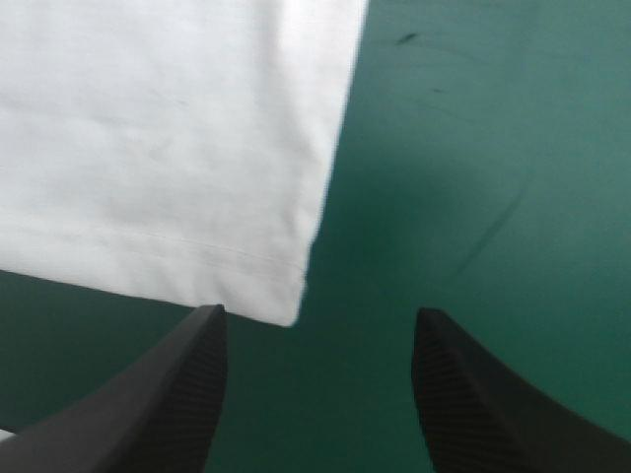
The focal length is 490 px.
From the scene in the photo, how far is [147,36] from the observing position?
14.2 centimetres

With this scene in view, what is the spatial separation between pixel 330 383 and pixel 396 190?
74 millimetres

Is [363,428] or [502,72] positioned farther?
[363,428]

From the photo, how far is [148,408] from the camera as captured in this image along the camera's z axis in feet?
0.246

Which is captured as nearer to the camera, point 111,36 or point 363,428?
point 111,36

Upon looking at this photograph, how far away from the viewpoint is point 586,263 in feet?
0.533

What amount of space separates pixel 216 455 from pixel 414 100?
5.82 inches

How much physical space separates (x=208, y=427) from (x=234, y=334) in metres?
0.064

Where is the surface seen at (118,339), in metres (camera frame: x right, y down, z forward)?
(-0.068, 0.044, 0.171)

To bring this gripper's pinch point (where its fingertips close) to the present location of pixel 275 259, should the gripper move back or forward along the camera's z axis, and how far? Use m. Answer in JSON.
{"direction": "forward", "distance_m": 0.039}

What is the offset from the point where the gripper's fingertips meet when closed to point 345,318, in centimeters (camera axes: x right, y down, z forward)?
(0.9, 0.4, 4.7)

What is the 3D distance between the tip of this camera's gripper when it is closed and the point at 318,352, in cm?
5.3

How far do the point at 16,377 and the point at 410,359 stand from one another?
0.461ft

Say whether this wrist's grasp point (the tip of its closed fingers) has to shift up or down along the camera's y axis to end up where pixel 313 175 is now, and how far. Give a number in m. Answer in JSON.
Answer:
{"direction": "up", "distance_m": 0.044}

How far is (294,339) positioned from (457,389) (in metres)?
0.088

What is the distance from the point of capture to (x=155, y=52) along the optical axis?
14.4cm

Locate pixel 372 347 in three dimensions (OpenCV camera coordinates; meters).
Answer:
(0.020, 0.047, 0.172)

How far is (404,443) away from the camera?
18.4cm

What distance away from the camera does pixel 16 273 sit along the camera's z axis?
0.164 m

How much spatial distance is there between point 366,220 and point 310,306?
3.6 centimetres

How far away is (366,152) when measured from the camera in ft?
0.501

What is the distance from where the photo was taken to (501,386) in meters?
0.084

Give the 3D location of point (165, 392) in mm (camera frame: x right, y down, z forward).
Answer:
(-24, 29, 80)

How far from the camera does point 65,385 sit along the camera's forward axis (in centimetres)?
17.6
